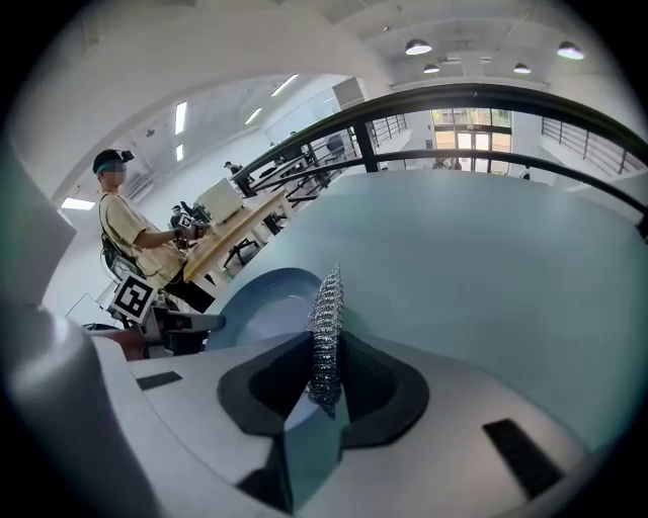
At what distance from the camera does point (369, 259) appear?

10.0 in

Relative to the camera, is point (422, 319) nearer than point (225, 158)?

yes

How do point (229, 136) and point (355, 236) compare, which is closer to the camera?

point (355, 236)

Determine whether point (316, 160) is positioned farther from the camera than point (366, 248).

yes

